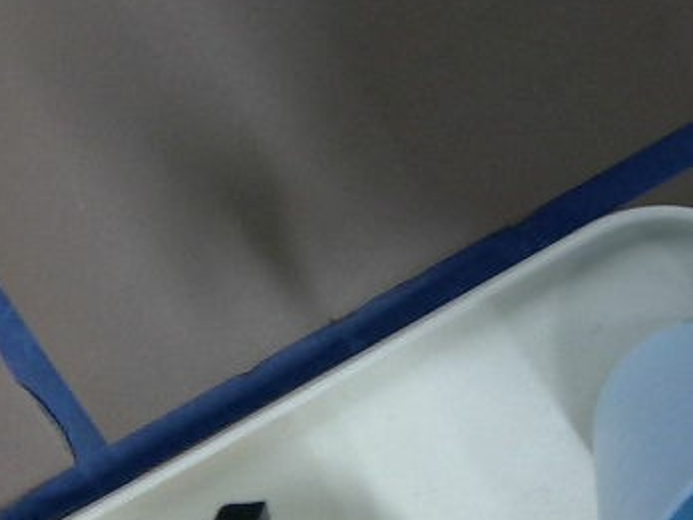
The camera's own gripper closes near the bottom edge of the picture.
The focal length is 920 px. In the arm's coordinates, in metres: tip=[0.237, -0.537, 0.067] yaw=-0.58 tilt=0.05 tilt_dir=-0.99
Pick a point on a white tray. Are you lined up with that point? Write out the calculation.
White tray: at (490, 385)
Spot straight below the gripper: (512, 377)
Gap right in the image ~ -0.006 m
Gap up in the image ~ -0.002 m
Image right, in the arm's axes = (cos(yaw), sin(yaw)) = (cos(-0.58), sin(-0.58)) = (0.836, -0.548)
Image up, in the arm's axes = (-sin(yaw), cos(yaw)) = (0.548, 0.836)
Move = gap right * image right + gap up * image up = -0.006 * (0.836, -0.548) + (-0.002) * (0.548, 0.836) = (-0.006, 0.002) m
New position = tip + move = (0.237, -0.537) + (-0.006, 0.002) = (0.231, -0.535) m
Distance to move = sqrt((-0.006)**2 + 0.002**2) = 0.006 m
Lined up (within 0.02 m)? 0.006 < 0.02, so yes
